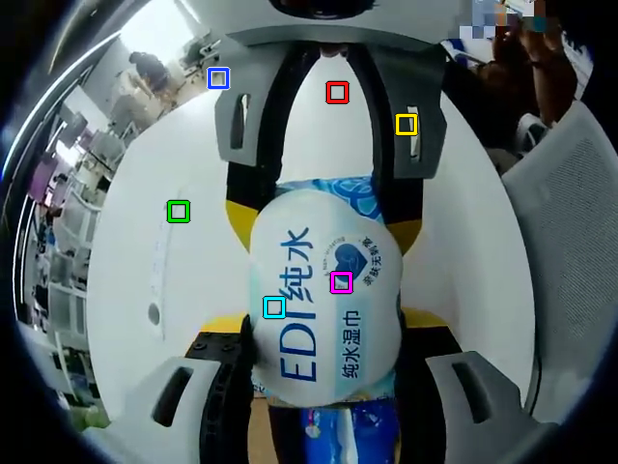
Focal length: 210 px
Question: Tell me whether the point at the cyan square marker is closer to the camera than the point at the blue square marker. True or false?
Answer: true

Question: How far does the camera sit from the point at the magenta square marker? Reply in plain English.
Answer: The point at the magenta square marker has a depth from the camera of 8.6 centimetres.

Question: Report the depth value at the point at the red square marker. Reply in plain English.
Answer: From the look of it, the point at the red square marker is 35.1 centimetres from the camera.

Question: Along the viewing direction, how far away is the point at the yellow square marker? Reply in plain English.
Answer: From where the picture was taken, the point at the yellow square marker is about 7.1 centimetres away.

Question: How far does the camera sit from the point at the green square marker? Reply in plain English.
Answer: The point at the green square marker appears at a camera distance of 31.8 centimetres.

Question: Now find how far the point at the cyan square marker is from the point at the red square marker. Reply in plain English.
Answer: Straight-line distance, the point at the red square marker to the point at the cyan square marker: 40.7 centimetres.

